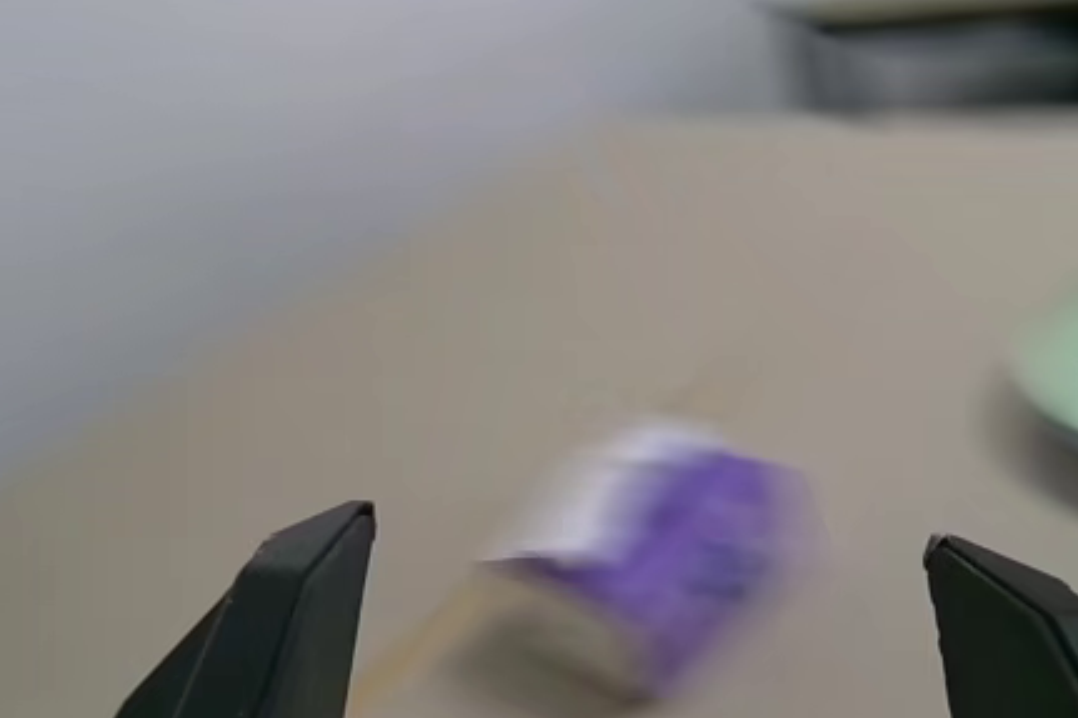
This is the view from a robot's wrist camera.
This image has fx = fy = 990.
Operator: Am I right that the purple tissue box is wider than 0.06 meters?
Robot: yes
Operator: Need depth of the purple tissue box from the camera.
Robot: approx. 0.447 meters
